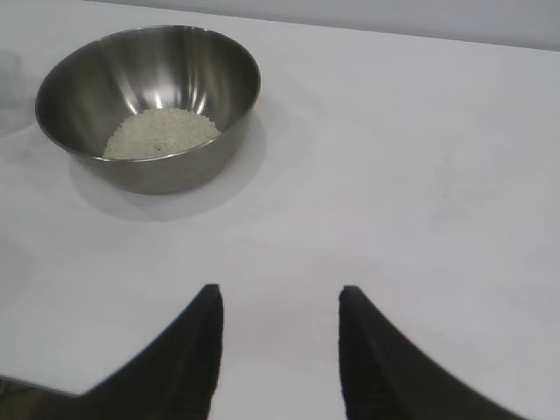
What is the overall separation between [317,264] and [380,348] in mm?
275

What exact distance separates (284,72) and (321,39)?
85 mm

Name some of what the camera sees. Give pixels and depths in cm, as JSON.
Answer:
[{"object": "container", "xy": [149, 106], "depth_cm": 47.2}]

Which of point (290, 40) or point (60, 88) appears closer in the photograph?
point (60, 88)

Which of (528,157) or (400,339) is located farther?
(528,157)

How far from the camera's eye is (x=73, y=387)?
0.303 m

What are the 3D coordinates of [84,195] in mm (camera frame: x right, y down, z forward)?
(-181, -4, 413)

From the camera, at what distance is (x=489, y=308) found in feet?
1.101

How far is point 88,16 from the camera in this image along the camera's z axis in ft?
2.057

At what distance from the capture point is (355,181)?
1.379 feet

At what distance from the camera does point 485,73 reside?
53.0 centimetres

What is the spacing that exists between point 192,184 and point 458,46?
38.7 centimetres

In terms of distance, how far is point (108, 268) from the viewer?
363 mm

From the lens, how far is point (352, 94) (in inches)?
19.96

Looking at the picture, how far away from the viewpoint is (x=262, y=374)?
12.06 inches

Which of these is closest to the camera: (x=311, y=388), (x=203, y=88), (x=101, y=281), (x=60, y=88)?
(x=311, y=388)

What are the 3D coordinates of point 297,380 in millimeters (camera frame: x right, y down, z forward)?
(10, 121, 303)

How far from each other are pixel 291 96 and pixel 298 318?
269mm
